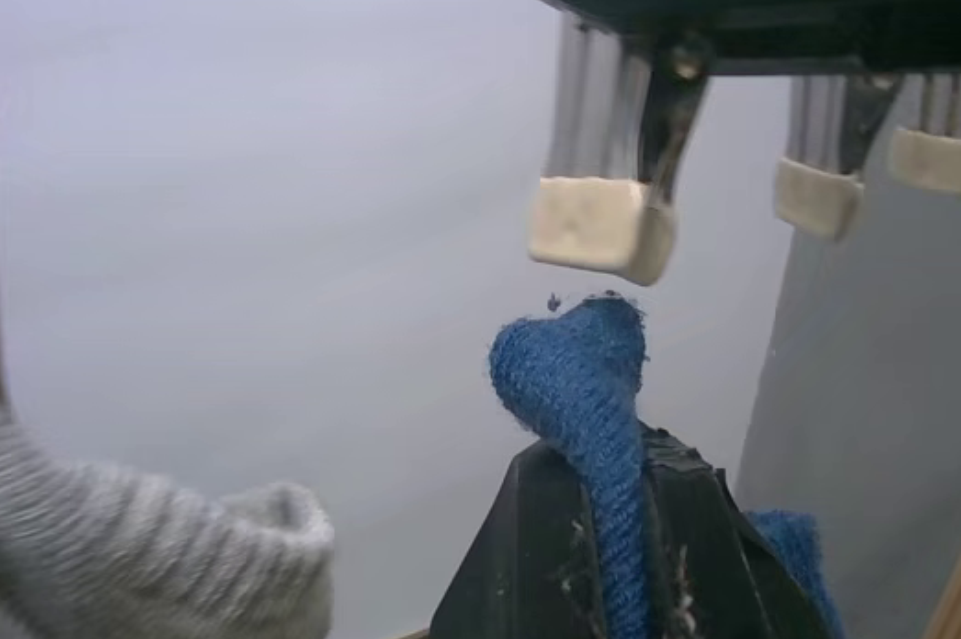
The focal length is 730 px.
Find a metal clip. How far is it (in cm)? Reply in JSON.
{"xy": [836, 111], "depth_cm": 14.8}
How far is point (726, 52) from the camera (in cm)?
10.1
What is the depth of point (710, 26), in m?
0.096
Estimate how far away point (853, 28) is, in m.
0.088
